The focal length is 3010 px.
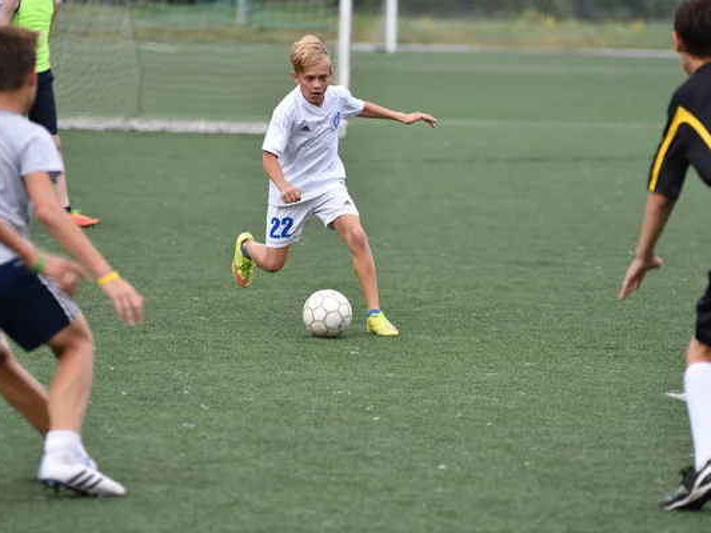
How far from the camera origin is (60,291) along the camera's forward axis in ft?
30.5

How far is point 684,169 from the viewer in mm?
9802

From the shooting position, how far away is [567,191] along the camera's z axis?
28713 mm

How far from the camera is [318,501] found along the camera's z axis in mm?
9602

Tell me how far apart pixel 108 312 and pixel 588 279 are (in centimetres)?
415

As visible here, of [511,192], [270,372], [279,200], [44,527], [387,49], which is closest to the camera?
[44,527]

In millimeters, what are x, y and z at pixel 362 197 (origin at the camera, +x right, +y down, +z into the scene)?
(60, -618, 27062)

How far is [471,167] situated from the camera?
106ft

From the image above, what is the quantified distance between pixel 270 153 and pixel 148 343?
132 cm

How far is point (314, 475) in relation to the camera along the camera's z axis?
1023 centimetres

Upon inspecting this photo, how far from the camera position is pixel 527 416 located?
12.1 m

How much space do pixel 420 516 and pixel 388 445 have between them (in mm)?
1748

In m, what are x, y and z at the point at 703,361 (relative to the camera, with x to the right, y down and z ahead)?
(1.14, 0.31, 9.82)

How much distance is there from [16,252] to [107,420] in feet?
9.71

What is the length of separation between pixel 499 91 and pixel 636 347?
40156 mm

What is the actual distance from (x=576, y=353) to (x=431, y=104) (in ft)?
107

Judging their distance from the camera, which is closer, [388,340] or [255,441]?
[255,441]

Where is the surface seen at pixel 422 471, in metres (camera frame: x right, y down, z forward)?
(0.23, 0.71, 10.39)

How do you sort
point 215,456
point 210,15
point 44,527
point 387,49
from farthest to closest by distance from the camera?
point 387,49, point 210,15, point 215,456, point 44,527

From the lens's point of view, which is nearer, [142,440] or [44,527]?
[44,527]

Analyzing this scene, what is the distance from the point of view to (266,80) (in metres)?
41.3

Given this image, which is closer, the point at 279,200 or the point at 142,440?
the point at 142,440

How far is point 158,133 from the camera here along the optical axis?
3732 centimetres
